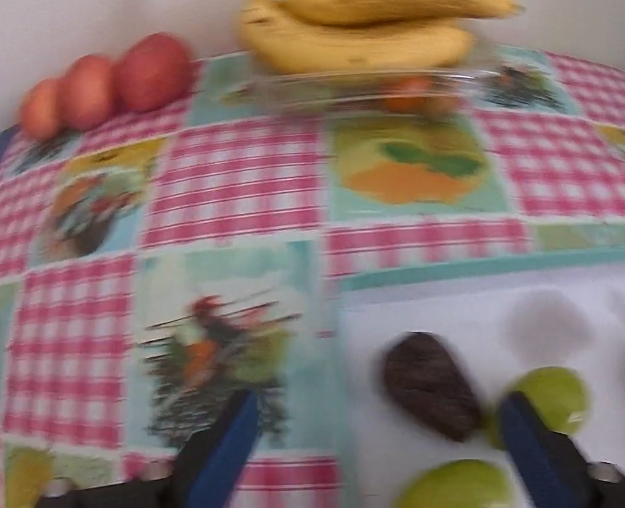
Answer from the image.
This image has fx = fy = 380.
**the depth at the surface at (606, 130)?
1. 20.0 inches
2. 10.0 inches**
2

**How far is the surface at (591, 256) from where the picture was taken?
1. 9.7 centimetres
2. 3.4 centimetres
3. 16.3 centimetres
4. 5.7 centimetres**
3

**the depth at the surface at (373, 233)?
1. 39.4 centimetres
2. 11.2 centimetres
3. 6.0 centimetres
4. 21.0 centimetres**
4

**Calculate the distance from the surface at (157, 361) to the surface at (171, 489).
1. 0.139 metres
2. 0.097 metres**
1

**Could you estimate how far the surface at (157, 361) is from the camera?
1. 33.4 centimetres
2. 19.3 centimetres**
2

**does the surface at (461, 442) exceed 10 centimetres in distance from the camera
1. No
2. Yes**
2

